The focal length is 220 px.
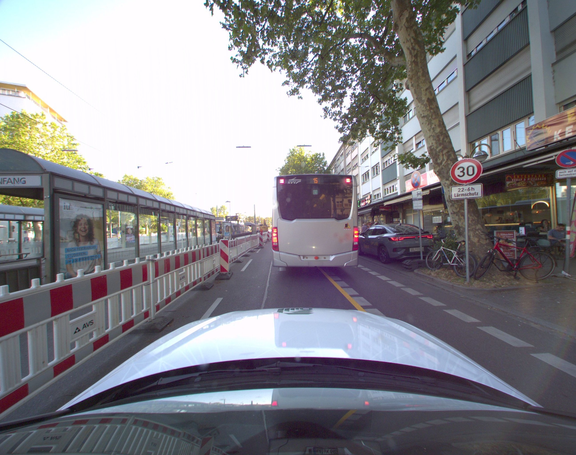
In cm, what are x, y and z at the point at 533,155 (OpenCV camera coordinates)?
(807, -234, 721)

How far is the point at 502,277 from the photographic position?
527cm

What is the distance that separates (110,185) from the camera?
624 cm

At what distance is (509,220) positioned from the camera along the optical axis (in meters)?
15.9

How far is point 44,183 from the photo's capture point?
4.41 m

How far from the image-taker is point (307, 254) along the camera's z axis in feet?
20.4

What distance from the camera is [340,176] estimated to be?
20.4 ft

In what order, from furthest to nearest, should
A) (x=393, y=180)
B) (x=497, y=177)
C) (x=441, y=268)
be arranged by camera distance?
1. (x=393, y=180)
2. (x=497, y=177)
3. (x=441, y=268)

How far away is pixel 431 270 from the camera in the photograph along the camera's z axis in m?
6.51

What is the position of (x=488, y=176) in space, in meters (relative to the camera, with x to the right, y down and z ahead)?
(8.81, -2.18, 9.66)

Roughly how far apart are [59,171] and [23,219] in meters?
11.2

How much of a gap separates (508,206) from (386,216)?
8936 millimetres

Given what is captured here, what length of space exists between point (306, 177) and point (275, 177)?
0.89 meters

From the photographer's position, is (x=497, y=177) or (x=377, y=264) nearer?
(x=377, y=264)

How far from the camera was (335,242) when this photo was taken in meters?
6.14

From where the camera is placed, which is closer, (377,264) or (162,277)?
(162,277)

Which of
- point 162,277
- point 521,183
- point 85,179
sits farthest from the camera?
point 521,183

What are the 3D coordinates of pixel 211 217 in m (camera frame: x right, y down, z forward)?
(-5.88, -0.60, 15.64)

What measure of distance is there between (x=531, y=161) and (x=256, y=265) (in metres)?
10.3

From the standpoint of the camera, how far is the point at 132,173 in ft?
9.10

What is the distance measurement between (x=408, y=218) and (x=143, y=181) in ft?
210

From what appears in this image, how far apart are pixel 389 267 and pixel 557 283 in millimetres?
3949
